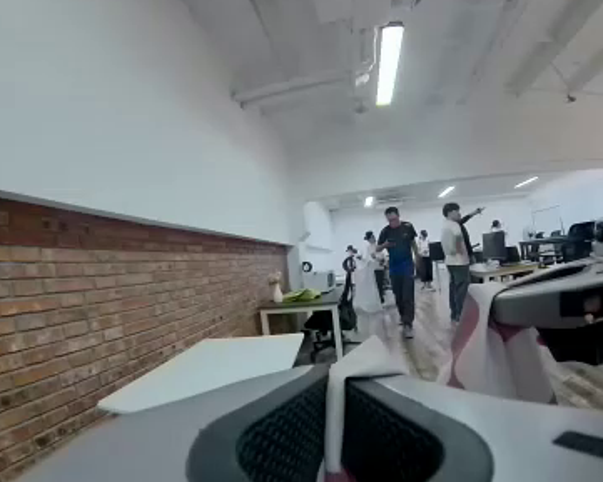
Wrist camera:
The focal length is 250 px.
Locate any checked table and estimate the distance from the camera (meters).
Not in frame.

Which is closer: the point at (x=181, y=235), the point at (x=326, y=291)?
point at (x=181, y=235)

Find a white table and give the pixel.
(x=212, y=367)

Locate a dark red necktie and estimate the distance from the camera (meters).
Not found.

